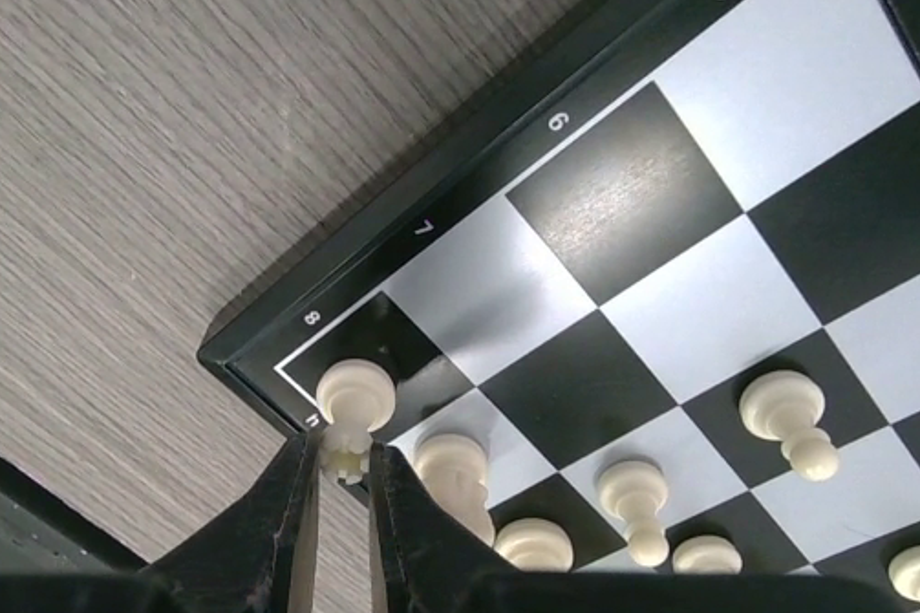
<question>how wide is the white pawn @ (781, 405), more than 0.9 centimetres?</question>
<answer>yes</answer>
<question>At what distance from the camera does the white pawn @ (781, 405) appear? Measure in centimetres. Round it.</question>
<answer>14 centimetres</answer>
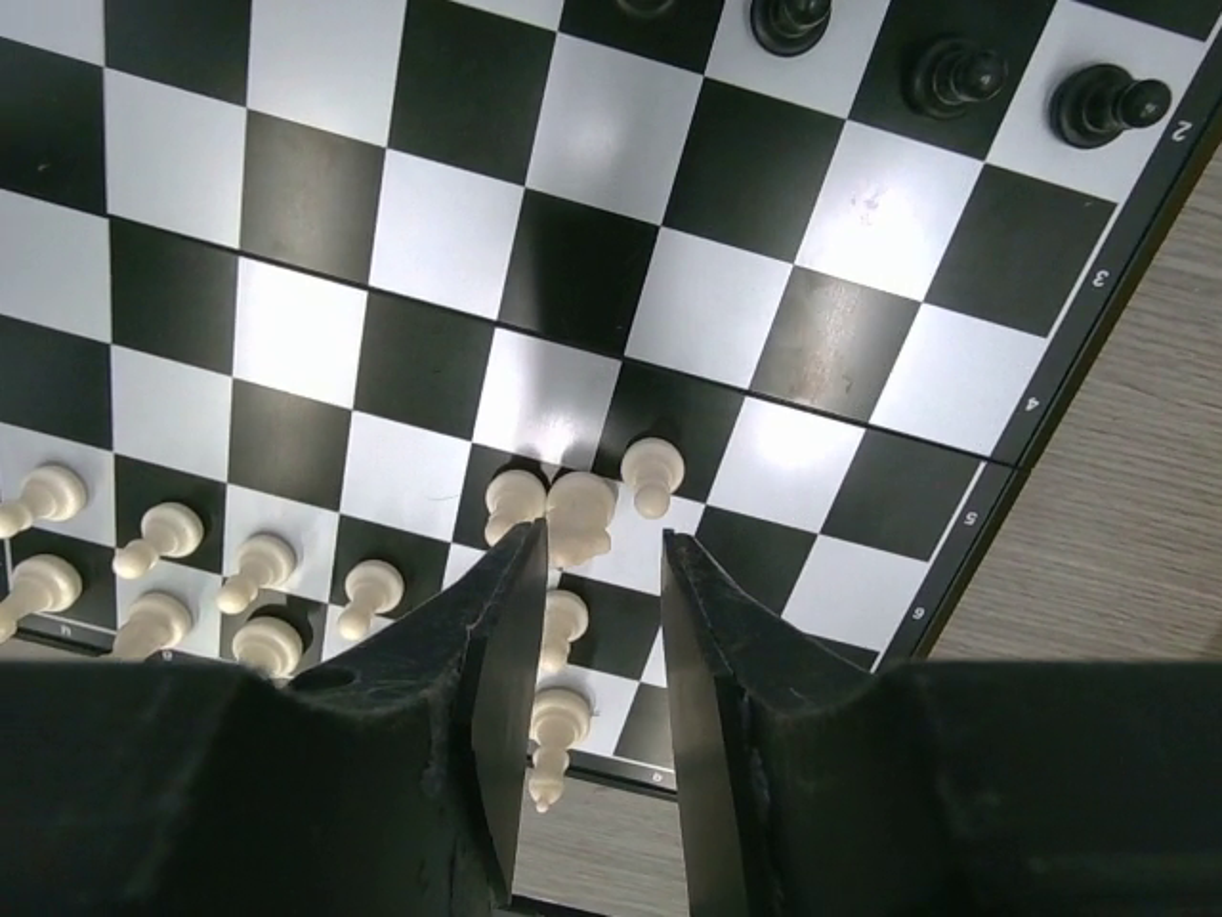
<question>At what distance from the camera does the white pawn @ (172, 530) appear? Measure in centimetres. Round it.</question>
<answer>20 centimetres</answer>
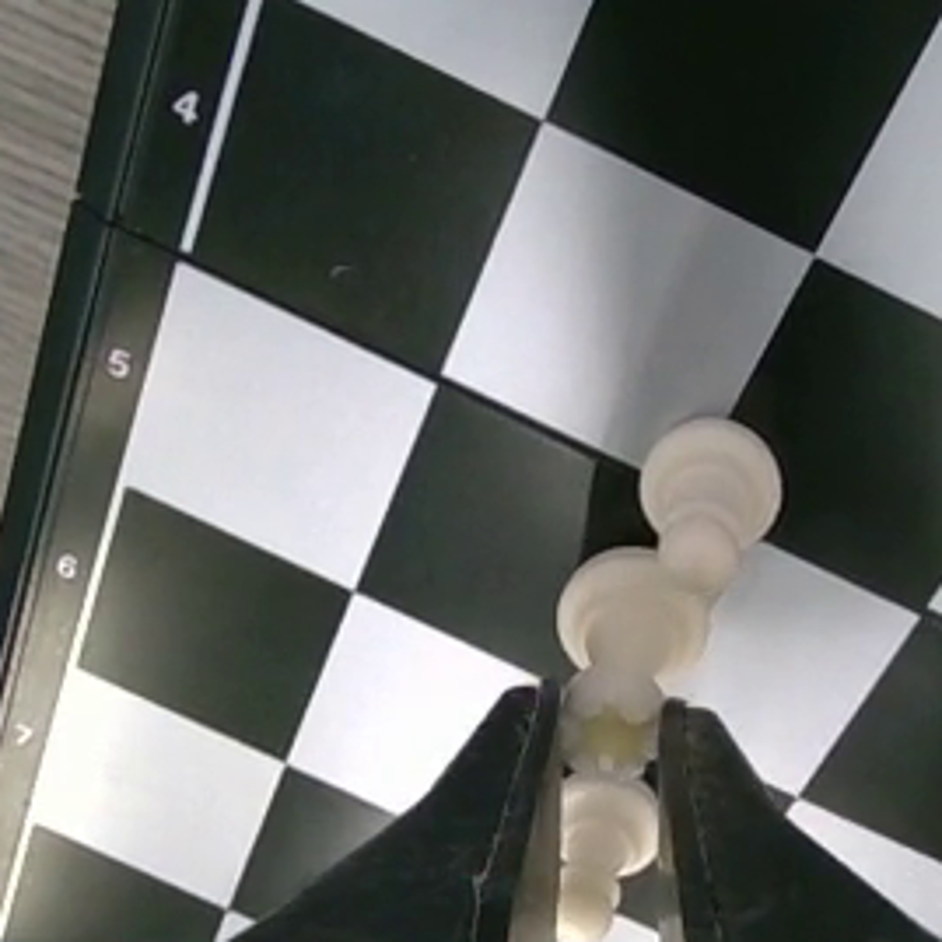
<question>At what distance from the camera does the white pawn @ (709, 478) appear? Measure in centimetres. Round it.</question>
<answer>15 centimetres</answer>
